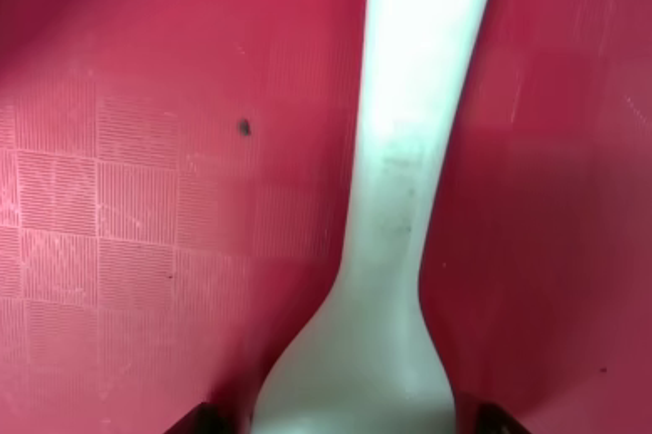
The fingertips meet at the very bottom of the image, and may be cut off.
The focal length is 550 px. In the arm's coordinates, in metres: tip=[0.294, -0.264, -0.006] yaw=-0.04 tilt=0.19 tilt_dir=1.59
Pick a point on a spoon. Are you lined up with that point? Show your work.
Spoon: pixel (354, 423)
Going straight down, the gripper lands at: (347, 430)
Gap right in the image ≈ 0.002 m
Gap up in the image ≈ 0.004 m
Image right, in the arm's axes = (cos(yaw), sin(yaw)) = (cos(-0.04), sin(-0.04)) = (0.999, -0.040)
Image up, in the arm's axes = (-sin(yaw), cos(yaw)) = (0.040, 0.999)
Move = gap right · image right + gap up · image up = 0.002 · (0.999, -0.040) + 0.004 · (0.040, 0.999) = (0.002, 0.004) m
Goal = tip + move = (0.294, -0.264) + (0.002, 0.004) = (0.296, -0.260) m
Length of the move = √(0.002² + 0.004²) = 0.004 m
Lined up (within 0.02 m)? 0.004 < 0.02, so yes
